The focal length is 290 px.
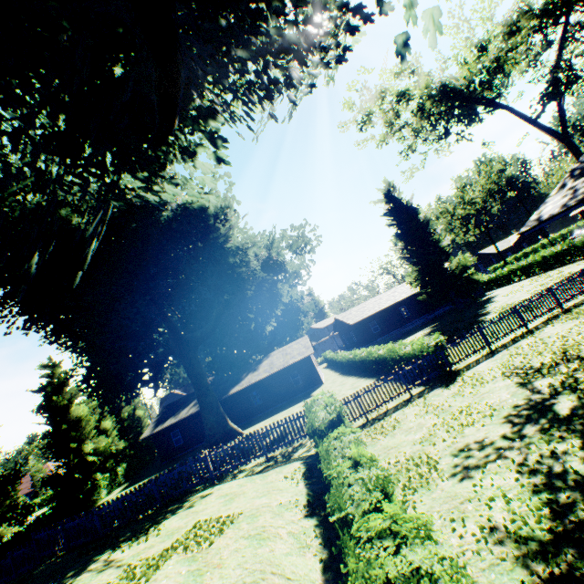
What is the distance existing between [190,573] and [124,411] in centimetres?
4524

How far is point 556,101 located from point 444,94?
22.2 feet

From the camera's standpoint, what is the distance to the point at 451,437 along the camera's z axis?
8844mm

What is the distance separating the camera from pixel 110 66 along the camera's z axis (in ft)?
20.4

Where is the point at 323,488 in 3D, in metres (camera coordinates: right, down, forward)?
(1.00, 6.24, 9.27)

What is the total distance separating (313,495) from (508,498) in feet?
17.1

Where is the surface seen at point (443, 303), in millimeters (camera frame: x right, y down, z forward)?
(21900, 1654, 42344)

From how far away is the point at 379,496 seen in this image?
14.9 feet

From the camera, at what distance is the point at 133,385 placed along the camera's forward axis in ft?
86.3

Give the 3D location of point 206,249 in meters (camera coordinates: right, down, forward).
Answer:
(-6.21, -3.09, 21.27)

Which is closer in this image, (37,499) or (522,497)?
(522,497)

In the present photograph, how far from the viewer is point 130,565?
723 cm

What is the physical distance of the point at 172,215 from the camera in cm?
2019

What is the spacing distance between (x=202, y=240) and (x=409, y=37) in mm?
20563

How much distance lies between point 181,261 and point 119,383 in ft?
45.4

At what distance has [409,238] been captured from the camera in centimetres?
3872

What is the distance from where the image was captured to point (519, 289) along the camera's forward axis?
2992 cm

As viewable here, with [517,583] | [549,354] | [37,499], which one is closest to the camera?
[517,583]

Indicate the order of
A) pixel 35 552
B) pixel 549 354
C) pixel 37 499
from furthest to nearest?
pixel 37 499 > pixel 35 552 > pixel 549 354

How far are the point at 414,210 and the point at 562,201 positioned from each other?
1420 inches

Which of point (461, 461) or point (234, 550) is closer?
point (234, 550)

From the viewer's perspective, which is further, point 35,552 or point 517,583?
point 35,552

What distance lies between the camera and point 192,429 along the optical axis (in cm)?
3297
